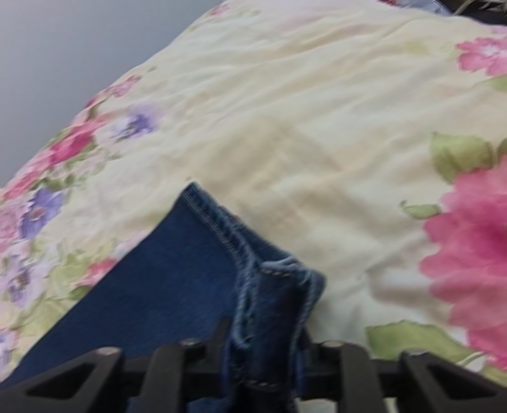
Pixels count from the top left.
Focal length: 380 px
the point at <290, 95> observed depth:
350 millimeters
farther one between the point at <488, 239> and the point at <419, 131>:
the point at <419, 131>
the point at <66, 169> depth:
521 millimeters
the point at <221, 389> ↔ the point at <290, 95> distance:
305 millimeters
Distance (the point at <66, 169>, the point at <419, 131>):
484 millimeters
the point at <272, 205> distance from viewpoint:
278 millimeters
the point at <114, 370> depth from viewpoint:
79 millimeters
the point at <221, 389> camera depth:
90 millimeters
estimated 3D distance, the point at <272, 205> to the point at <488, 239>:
153 millimeters
